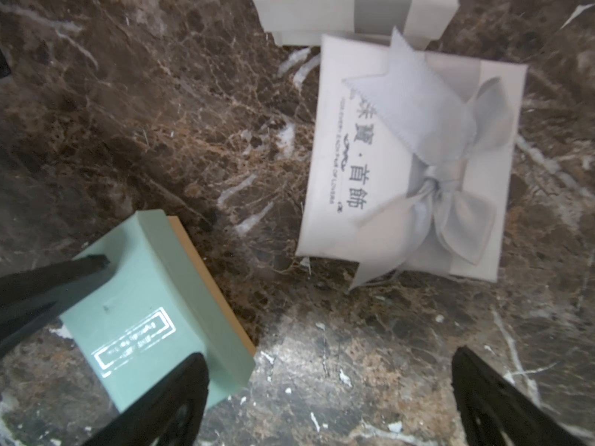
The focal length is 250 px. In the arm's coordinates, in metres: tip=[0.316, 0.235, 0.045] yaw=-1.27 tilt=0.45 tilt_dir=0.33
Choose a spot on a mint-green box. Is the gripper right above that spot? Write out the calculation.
Mint-green box: at (157, 309)
Spot straight below the gripper: (331, 326)
Offset right in the picture ~ -0.066 m
Offset up in the picture ~ 0.019 m
Picture right, in the arm's axes = (cos(yaw), sin(yaw)) = (cos(-1.27), sin(-1.27)) = (0.296, -0.955)
Picture up, in the arm's axes = (-sin(yaw), cos(yaw)) = (0.955, 0.296)
Move = offset right * picture right + offset up * picture up = -0.066 * (0.296, -0.955) + 0.019 * (0.955, 0.296) = (-0.001, 0.069) m
Target = tip + move = (0.316, 0.235) + (-0.001, 0.069) = (0.315, 0.304) m
Distance to move = sqrt((-0.001)**2 + 0.069**2) = 0.069 m
Lined up (within 0.02 m)? 0.069 >= 0.02, so no
